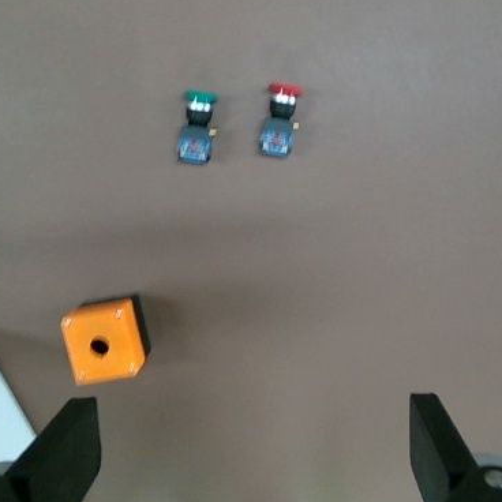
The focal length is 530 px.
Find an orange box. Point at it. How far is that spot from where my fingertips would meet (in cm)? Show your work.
Where the fingertips would meet: at (255, 404), depth ≈ 16.4 cm
Orange box: at (105, 338), depth ≈ 58.9 cm
Forward = object depth - fingertip depth = 58.9 - 16.4 = 42.5 cm
Right of the fingertips ≈ -19.5 cm
Down from the fingertips ≈ 8.2 cm
Straight-line distance = √(forward² + right² + down²) = √(42.5² + (-19.5)² + 8.2²) = 47.5 cm
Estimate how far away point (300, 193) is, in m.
0.626
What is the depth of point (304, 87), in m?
0.607
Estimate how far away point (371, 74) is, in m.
0.604
